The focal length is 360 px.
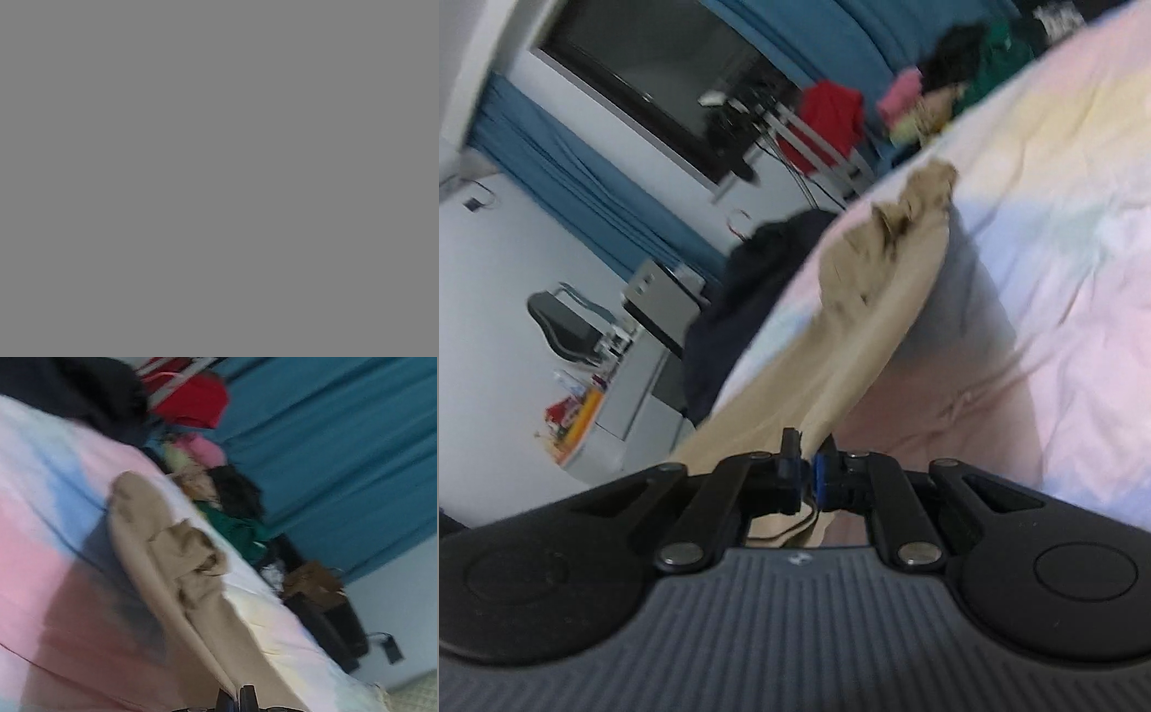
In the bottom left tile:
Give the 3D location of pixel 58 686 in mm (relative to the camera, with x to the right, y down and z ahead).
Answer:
(-147, 129, 280)

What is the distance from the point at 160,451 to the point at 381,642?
165.2cm

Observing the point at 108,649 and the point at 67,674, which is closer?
the point at 67,674

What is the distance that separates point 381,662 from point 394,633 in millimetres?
201

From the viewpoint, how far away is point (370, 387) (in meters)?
1.708

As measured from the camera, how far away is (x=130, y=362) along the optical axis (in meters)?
1.632

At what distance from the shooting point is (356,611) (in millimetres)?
2268

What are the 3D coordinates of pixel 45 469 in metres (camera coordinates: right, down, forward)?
(-0.239, -0.100, 0.459)

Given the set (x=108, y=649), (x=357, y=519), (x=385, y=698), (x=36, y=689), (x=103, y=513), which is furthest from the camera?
(x=357, y=519)

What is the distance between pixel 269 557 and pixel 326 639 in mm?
479

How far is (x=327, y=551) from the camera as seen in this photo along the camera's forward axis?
229.9cm

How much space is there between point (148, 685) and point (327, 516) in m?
1.939

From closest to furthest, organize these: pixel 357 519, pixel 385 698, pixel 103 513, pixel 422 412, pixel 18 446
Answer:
pixel 18 446 < pixel 103 513 < pixel 385 698 < pixel 422 412 < pixel 357 519

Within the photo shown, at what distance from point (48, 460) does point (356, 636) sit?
195.2cm

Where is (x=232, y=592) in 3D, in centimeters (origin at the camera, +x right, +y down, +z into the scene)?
(3.0, 12.4, 76.6)

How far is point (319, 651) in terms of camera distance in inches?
43.76

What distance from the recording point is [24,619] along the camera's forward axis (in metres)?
0.294

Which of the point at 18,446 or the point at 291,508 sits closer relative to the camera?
the point at 18,446

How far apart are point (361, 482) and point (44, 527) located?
1944 mm

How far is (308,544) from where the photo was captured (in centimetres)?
225.1

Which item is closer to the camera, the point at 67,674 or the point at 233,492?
the point at 67,674

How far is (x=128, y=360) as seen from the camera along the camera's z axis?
1626 millimetres

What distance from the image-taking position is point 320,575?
199.8cm
